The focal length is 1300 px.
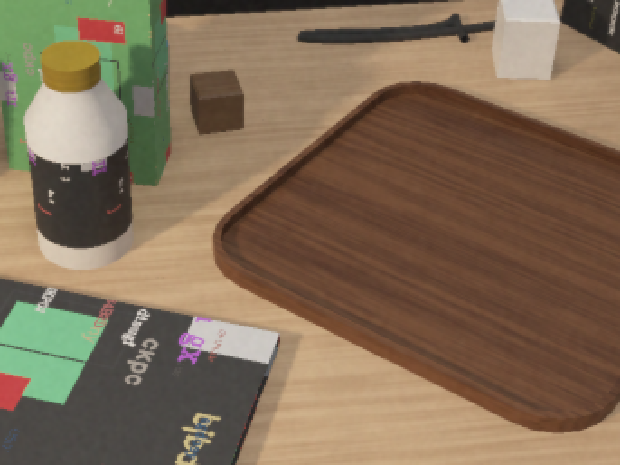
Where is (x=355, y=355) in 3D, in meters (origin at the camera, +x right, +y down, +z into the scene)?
(0.023, 0.062, 0.662)

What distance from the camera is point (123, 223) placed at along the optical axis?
2.306 feet

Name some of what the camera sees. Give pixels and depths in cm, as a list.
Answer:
- bottle [78, 161]: 66.0 cm

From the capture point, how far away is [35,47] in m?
0.72

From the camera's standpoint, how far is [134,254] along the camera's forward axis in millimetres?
717

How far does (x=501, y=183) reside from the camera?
0.78 meters

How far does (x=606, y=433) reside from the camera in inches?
24.75

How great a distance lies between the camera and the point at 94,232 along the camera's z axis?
2.267 ft

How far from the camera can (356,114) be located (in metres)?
0.82

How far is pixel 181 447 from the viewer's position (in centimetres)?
59.7
